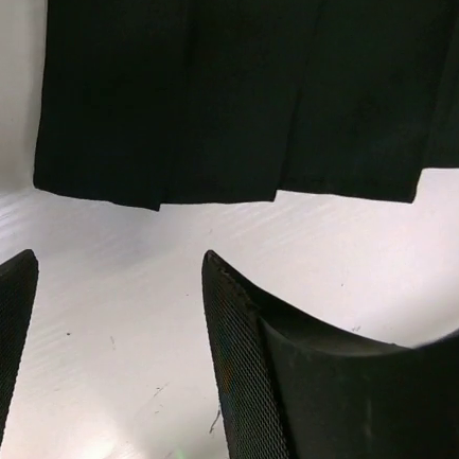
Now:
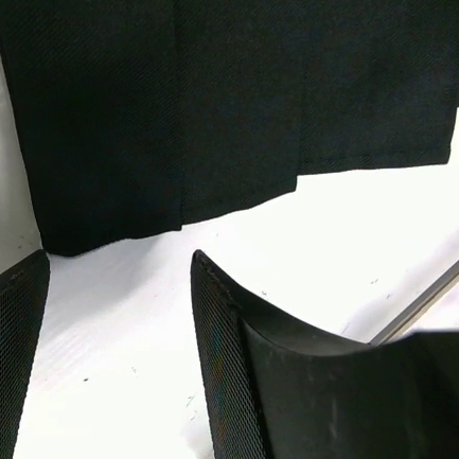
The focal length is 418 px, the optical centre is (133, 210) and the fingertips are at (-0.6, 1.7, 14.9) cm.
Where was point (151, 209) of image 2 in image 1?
[136, 181]
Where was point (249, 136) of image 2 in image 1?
[240, 139]
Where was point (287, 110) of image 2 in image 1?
[278, 125]
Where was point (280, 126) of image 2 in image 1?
[269, 138]
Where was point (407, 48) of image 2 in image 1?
[389, 94]
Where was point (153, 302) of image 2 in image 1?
[138, 284]
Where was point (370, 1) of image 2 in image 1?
[362, 49]
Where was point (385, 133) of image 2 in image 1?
[362, 165]
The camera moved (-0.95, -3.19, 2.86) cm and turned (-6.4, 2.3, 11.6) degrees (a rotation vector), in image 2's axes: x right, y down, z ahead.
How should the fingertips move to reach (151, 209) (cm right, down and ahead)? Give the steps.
Same point in image 1: (136, 181)
Lens distortion: small
With the camera's turn undone = (136, 181) rotated by (6.4, -2.3, -11.6) degrees = (108, 135)
Parallax in y = 135 - 209 = -74 px
Pixels from centre = 135 - 210 = -75 px
Depth = (focal length · move down - pixels from centre · move ahead) / parallax = (418 · (-3.19) - (-75) · 2.86) / (-74) = (-1333.42 - (-214.5)) / (-74) = -1118.92 / (-74) = 15.1 cm
Right of the camera = (x - centre x) · depth / focal length = (151 - 133) · 15.1 / 418 = 0.7 cm
Down from the camera = (y - centre y) · depth / focal length = (209 - 210) · 15.1 / 418 = 0.0 cm
From the fingertips = (right, down, depth) - fingertips = (0.7, 0.0, 15.1) - (-0.6, 1.7, 14.9) = (1.3, -1.7, 0.2) cm
Would closing now pinch that exact spot? maybe
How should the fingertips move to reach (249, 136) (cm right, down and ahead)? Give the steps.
Same point in image 1: (240, 139)
Lens distortion: small
With the camera's turn undone = (240, 139) rotated by (6.4, -2.3, -11.6) degrees = (204, 72)
Parallax in y = 72 - 136 = -64 px
Pixels from centre = 72 - 210 = -138 px
Depth = (focal length · move down - pixels from centre · move ahead) / parallax = (418 · (-3.19) - (-138) · 2.86) / (-64) = (-1333.42 - (-394.68)) / (-64) = -938.74 / (-64) = 14.7 cm
Right of the camera = (x - centre x) · depth / focal length = (249 - 133) · 14.7 / 418 = 4.1 cm
Down from the camera = (y - centre y) · depth / focal length = (136 - 210) · 14.7 / 418 = -2.6 cm
From the fingertips = (right, down, depth) - fingertips = (4.1, -2.6, 14.7) - (-0.6, 1.7, 14.9) = (4.7, -4.3, -0.2) cm
Would closing now pinch that exact spot? no
